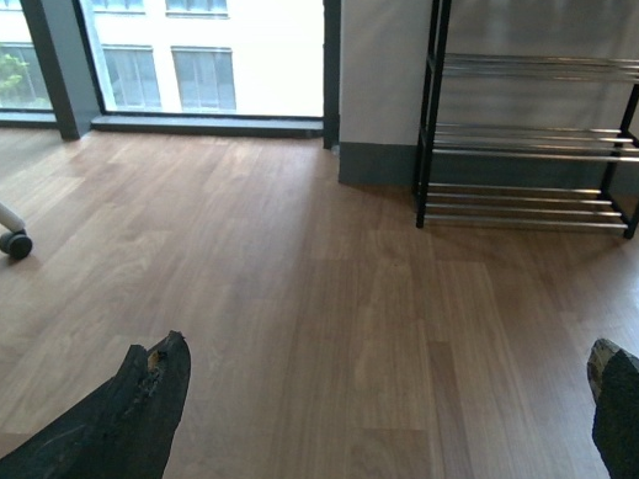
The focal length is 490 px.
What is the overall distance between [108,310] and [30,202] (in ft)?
1.795

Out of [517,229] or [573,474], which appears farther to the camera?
[517,229]

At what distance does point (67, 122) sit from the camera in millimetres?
1650

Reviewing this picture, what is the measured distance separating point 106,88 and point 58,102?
200mm

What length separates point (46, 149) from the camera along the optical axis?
1531 mm

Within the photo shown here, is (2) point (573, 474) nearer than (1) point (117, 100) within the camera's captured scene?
Yes

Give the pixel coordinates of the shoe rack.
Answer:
[538, 140]

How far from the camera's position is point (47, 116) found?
1.735m

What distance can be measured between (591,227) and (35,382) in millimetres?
1115

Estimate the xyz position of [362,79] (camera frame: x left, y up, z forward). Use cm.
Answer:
(-10.4, 38.4, 118.1)

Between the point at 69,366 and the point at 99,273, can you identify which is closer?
the point at 69,366

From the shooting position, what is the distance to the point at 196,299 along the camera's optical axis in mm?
892

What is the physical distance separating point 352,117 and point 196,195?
43.8 cm

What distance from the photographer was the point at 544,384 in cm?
70.7

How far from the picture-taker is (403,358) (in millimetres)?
757

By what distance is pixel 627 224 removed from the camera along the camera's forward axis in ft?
3.512

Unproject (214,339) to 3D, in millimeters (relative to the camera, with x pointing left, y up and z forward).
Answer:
(170, -163, 805)

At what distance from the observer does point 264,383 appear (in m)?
0.726
